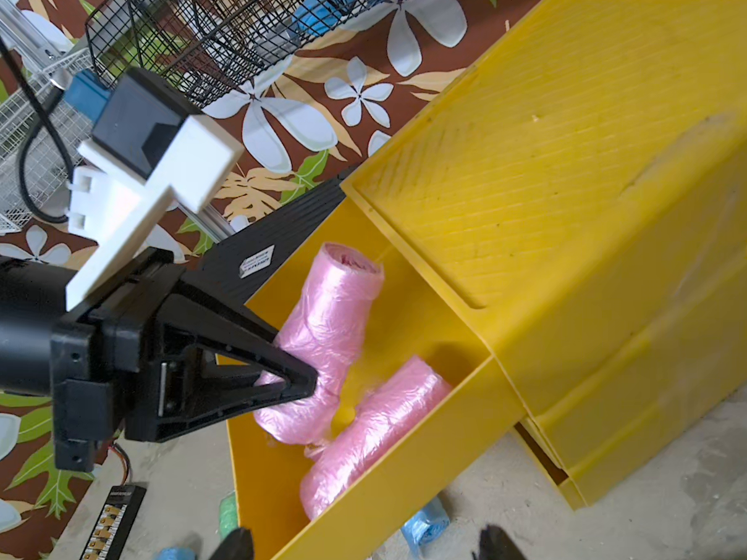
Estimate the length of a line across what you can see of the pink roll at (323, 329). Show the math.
Real size ≈ 10.5 cm
Opposite edges: (283, 442), (352, 249)
Size in pixels = √((352 − 283)² + (442 − 249)²) = 205 px
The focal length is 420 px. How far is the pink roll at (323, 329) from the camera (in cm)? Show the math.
Depth = focal length × real size ÷ size in pixels = 420 × 10.5 ÷ 205 = 21.5 cm
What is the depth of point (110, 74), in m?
0.625
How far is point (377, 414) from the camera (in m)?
0.225
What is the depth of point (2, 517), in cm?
64.6
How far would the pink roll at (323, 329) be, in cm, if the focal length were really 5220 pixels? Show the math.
Depth = focal length × real size ÷ size in pixels = 5220 × 10.5 ÷ 205 = 267.4 cm
